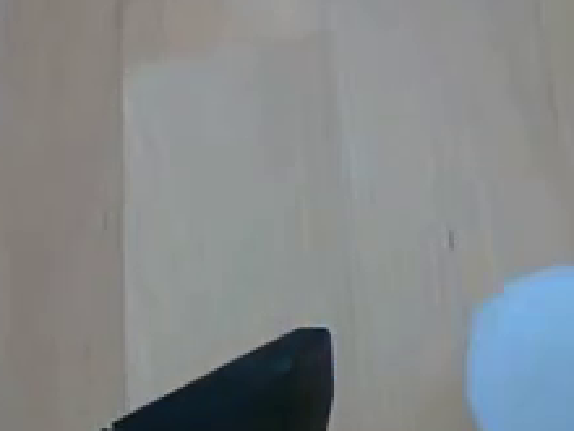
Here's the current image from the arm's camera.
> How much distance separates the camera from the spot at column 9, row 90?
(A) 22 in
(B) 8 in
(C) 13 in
(B)
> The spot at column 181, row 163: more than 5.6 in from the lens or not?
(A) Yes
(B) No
(A)
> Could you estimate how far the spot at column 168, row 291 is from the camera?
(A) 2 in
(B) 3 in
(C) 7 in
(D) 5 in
(C)
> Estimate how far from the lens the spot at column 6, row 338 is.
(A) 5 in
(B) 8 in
(B)
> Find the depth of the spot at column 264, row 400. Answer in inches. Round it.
3 in.
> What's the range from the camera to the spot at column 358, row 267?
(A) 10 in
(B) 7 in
(B)
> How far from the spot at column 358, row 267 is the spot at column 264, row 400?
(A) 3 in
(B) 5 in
(A)
